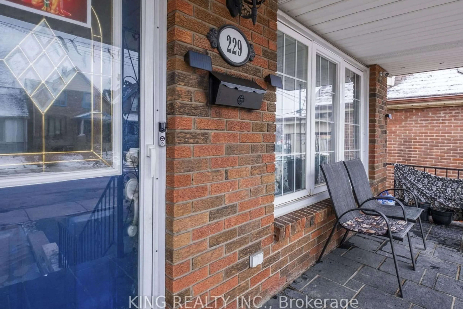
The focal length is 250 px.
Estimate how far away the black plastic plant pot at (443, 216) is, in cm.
366.2
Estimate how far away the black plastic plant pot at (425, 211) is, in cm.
385.4
